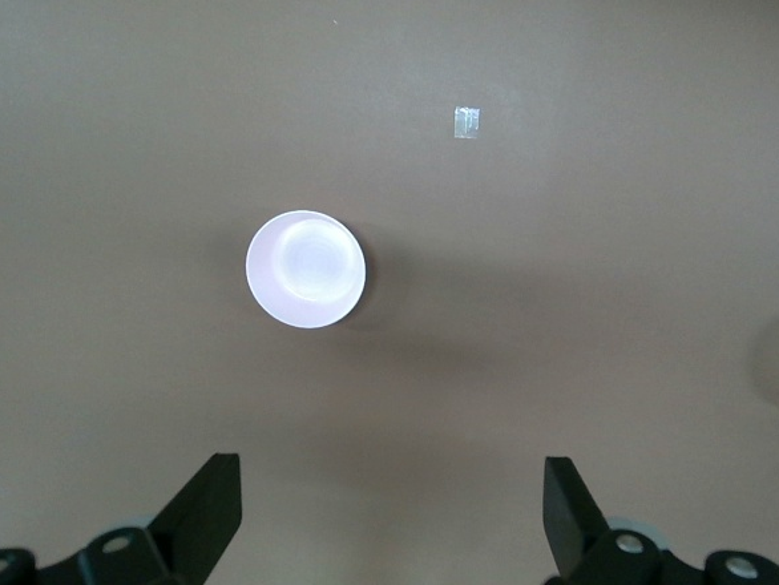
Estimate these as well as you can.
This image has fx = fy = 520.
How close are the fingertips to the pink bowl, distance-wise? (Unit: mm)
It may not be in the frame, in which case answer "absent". 416
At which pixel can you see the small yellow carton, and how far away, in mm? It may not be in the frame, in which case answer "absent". absent
